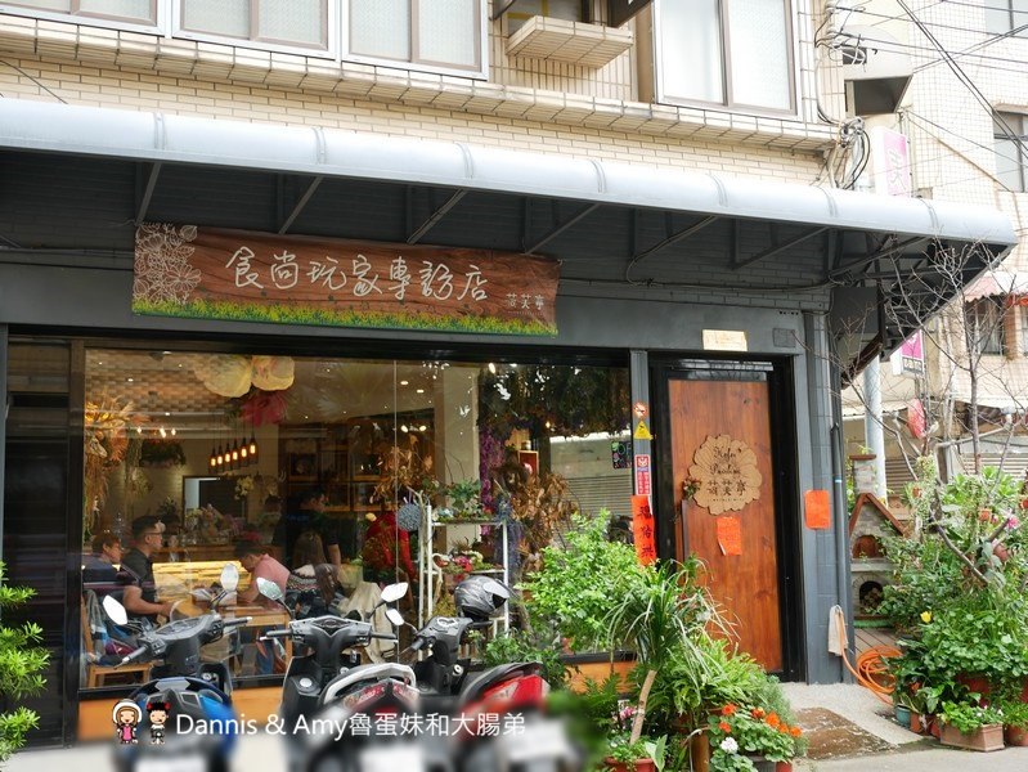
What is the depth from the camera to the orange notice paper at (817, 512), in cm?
926.5
